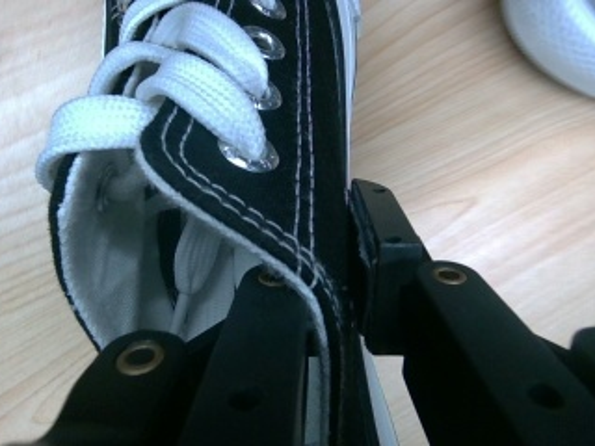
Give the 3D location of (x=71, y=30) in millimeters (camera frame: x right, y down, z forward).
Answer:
(-101, -86, 182)

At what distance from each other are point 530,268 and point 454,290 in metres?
0.150

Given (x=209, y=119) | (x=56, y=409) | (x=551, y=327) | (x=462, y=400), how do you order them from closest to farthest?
(x=462, y=400) < (x=209, y=119) < (x=56, y=409) < (x=551, y=327)

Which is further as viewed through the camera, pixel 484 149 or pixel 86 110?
pixel 484 149

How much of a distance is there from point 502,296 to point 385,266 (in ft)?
0.464

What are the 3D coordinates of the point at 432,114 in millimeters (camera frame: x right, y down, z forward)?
(66, -53, 196)

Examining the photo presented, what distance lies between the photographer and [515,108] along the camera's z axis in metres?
0.200

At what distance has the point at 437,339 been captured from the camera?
0.067 m

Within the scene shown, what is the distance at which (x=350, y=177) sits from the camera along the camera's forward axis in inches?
7.44

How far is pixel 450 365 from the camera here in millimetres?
62

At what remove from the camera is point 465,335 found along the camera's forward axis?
0.061 meters

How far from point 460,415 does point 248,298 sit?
0.040 m

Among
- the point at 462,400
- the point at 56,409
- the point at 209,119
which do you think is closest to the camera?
the point at 462,400

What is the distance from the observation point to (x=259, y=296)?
75mm

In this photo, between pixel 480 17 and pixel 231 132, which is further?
pixel 480 17

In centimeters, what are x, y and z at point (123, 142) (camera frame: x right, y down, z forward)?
(-3.6, -1.7, 8.3)

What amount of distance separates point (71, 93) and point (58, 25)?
0.105 feet

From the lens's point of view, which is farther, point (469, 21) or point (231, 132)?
point (469, 21)

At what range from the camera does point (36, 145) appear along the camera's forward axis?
17.8 centimetres

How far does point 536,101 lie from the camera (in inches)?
7.95

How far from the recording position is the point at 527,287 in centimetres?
19.4

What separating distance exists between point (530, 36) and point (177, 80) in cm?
17.1

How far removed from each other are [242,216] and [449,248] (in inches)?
5.58
